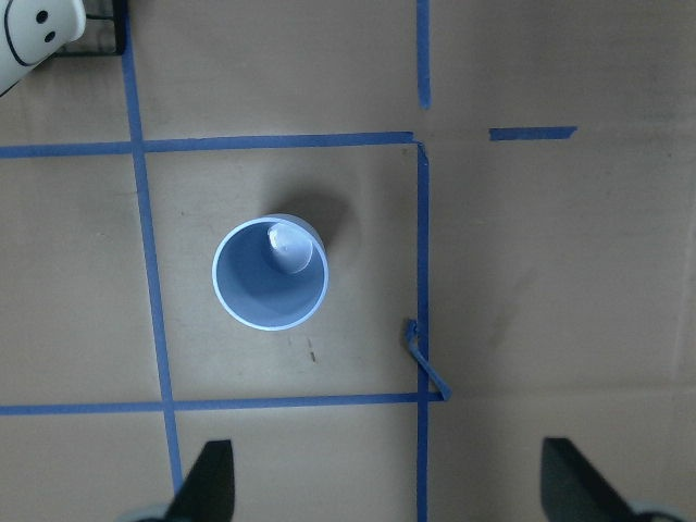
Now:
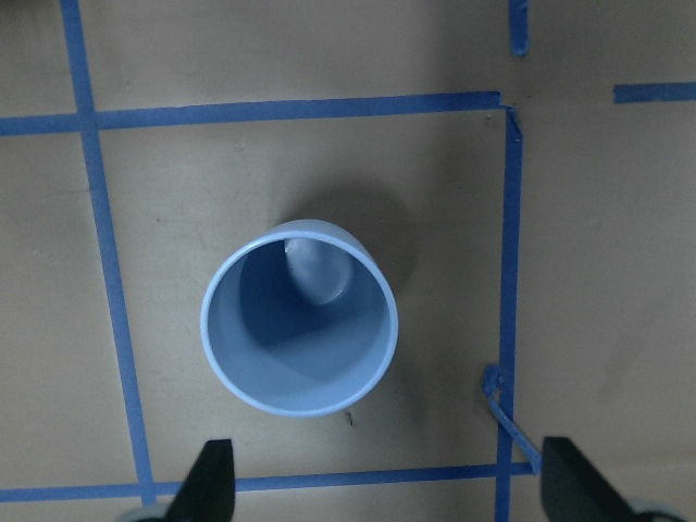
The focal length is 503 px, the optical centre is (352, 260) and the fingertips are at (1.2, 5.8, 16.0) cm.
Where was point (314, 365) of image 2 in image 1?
[283, 307]
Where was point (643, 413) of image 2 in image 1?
[522, 358]
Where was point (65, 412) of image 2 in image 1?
[112, 348]
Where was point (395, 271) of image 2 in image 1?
[344, 251]
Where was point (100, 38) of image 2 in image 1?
[148, 92]
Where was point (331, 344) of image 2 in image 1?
[295, 295]
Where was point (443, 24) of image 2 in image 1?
[374, 87]
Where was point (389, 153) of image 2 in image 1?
[339, 172]
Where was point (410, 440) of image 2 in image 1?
[356, 373]
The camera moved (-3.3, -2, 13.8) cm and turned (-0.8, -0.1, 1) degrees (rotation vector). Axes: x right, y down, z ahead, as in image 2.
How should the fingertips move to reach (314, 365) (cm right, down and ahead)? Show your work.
Same point in image 1: (283, 307)
Lens distortion: small
With the camera's turn undone = (283, 307) rotated by (0.8, 0.1, -1) degrees = (285, 301)
Disparity in y = 301 - 365 = -64 px
Pixels from centre = 301 - 260 = 41 px
Depth = (focal length * move down - pixels from centre * move ahead) / disparity = (503 * (-2) - 41 * 13.8) / (-64) = (-1006 - 565.8) / (-64) = -1571.8 / (-64) = 24.6 cm
Right of the camera = (x - centre x) * depth / focal length = (314 - 352) * 24.6 / 503 = -1.9 cm
Down from the camera = (y - centre y) * depth / focal length = (365 - 260) * 24.6 / 503 = 5.1 cm
From the fingertips = (right, down, depth) - fingertips = (-1.9, 5.1, 24.6) - (1.2, 5.8, 16.0) = (-3.1, -0.7, 8.6) cm
Between the fingers? no
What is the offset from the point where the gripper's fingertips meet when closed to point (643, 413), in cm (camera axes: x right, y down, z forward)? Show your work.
Same point in image 1: (522, 358)
Lens distortion: small
With the camera's turn undone = (522, 358) rotated by (0.8, 0.1, -1) degrees = (524, 348)
Disparity in x = 524 - 643 = -119 px
Pixels from centre = 524 - 352 = 172 px
Depth = (focal length * move right - pixels from centre * move ahead) / disparity = (503 * (-3.3) - 172 * 13.8) / (-119) = (-1659.9 - 2373.6) / (-119) = -4033.5 / (-119) = 33.9 cm
Right of the camera = (x - centre x) * depth / focal length = (643 - 352) * 33.9 / 503 = 19.6 cm
Down from the camera = (y - centre y) * depth / focal length = (413 - 260) * 33.9 / 503 = 10.3 cm
From the fingertips = (right, down, depth) - fingertips = (19.6, 10.3, 33.9) - (1.2, 5.8, 16.0) = (18.4, 4.5, 17.9) cm
Between the fingers? no
